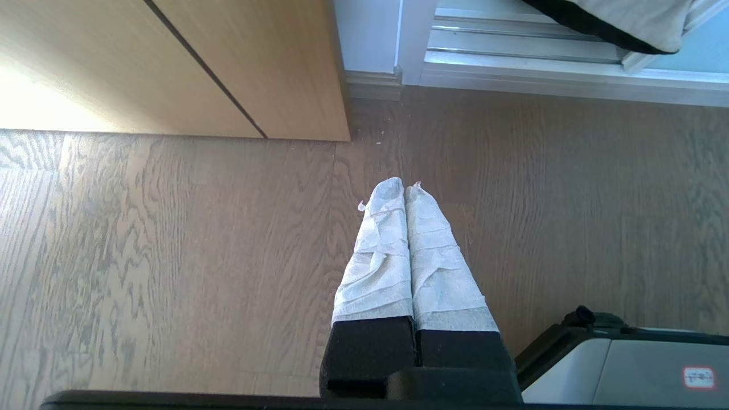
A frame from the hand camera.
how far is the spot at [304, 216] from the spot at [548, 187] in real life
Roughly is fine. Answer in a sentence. The spot at [304, 216] lies at a distance from the spot at [548, 187] of about 455 millimeters.
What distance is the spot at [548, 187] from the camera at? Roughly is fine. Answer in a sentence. Seen from the camera, the spot at [548, 187] lies at a depth of 691 millimeters.
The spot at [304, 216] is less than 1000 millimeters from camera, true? yes
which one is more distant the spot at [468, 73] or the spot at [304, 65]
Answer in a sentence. Out of the spot at [468, 73] and the spot at [304, 65], the one further from the camera is the spot at [468, 73].
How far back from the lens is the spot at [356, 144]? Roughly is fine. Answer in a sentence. From where the picture was taken, the spot at [356, 144] is about 706 millimeters away.
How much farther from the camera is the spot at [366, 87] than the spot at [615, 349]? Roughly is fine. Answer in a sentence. The depth gap between the spot at [615, 349] and the farther spot at [366, 87] is 286 millimeters.
